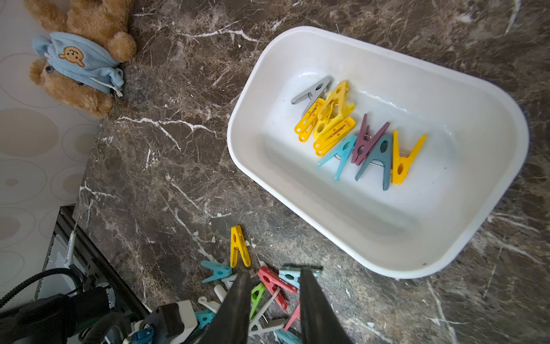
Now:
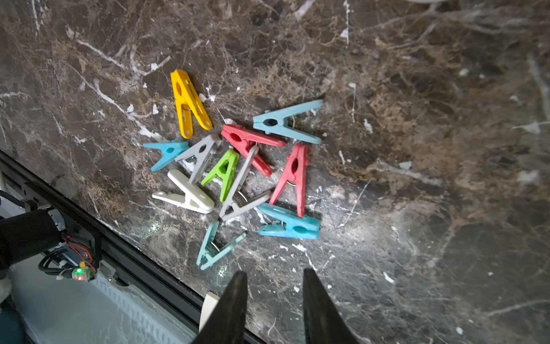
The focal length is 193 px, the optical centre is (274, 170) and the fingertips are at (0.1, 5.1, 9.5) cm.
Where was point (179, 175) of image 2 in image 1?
[220, 289]
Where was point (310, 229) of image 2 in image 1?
out of view
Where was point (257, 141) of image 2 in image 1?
[280, 285]
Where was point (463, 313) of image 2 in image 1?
out of view
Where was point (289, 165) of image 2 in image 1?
[299, 307]
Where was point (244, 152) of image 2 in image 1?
[271, 291]
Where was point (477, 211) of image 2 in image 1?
out of view
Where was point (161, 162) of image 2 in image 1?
[211, 278]
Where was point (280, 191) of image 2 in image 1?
[292, 322]
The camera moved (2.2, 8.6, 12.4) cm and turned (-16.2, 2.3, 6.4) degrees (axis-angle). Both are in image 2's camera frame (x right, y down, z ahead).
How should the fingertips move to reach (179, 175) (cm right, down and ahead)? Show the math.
Same point in image 1: (220, 289)
Lens distortion: small, but non-square pixels can throw off triangulation
Estimated depth ≈ 20.2 cm
Right of the camera = (x - centre x) · depth / focal length = (179 - 274) · 20.2 / 193 = -9.9 cm
Down from the camera = (y - centre y) · depth / focal length = (175 - 170) · 20.2 / 193 = 0.5 cm
From the fingertips = (right, down, depth) - fingertips = (-9.9, 0.5, 20.2) - (0.1, 5.1, 9.5) = (-10.0, -4.6, 10.7) cm
If I closed now, would that point be between the fingertips? no
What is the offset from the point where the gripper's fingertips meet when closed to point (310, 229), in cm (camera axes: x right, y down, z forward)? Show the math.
Same point in image 1: out of view, so can't triangulate
Estimated depth ≈ 15.7 cm
Right of the camera ≈ 3.0 cm
Down from the camera ≈ 4.5 cm
From the fingertips = (right, down, depth) - fingertips = (3.0, 4.5, 15.7) - (0.1, 5.1, 9.5) = (2.9, -0.6, 6.2) cm
If I closed now, would that point be between the fingertips? no
